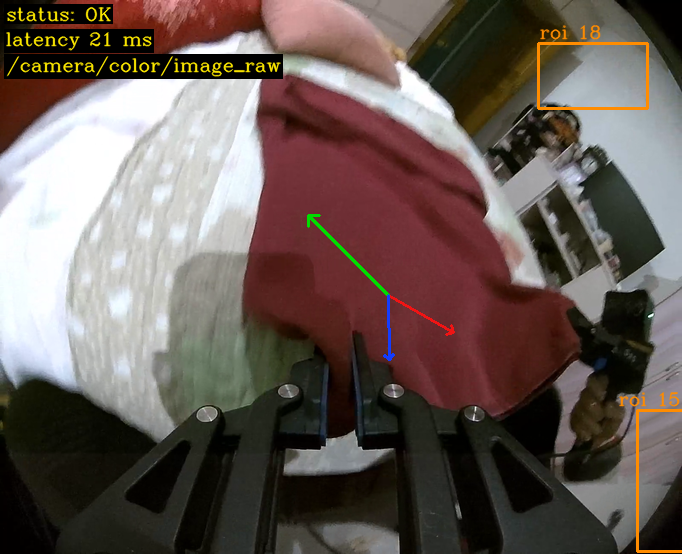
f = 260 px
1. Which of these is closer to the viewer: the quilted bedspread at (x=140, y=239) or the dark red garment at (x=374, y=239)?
the quilted bedspread
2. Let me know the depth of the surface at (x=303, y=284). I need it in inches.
7.1in
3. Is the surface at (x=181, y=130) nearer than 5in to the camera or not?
nope
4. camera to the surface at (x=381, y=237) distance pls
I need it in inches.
9.6in
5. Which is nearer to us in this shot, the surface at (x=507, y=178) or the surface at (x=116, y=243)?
the surface at (x=116, y=243)
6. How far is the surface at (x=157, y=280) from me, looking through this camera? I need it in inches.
5.5in
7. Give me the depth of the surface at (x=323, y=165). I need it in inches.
10.3in
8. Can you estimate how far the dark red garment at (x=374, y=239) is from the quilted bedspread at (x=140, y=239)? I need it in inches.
7.7in
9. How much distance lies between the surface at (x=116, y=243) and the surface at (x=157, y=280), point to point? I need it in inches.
1.7in
